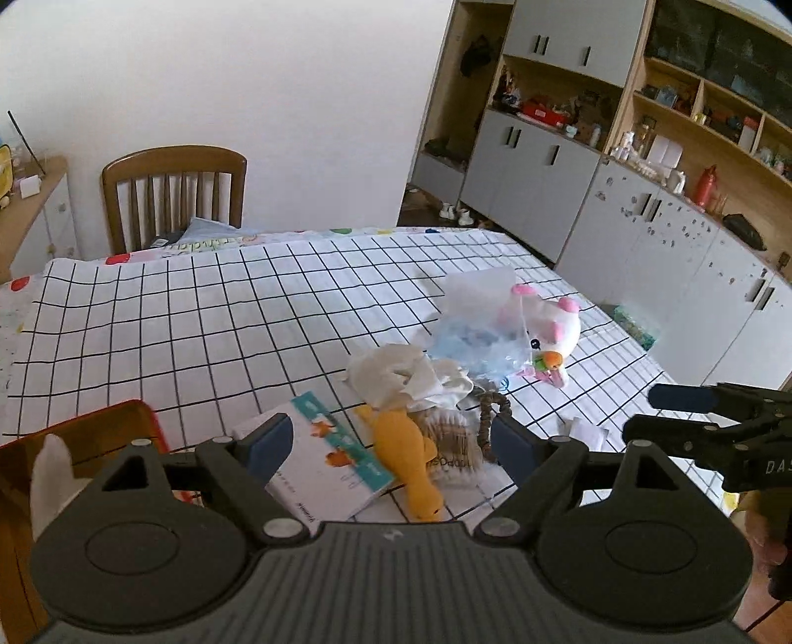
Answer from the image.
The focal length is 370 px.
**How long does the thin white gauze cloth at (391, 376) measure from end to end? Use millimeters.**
124 mm

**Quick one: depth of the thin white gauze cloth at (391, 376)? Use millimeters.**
353 mm

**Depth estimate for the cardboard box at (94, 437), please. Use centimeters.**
21.6 cm

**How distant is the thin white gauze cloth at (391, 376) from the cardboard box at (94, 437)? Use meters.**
0.278 m

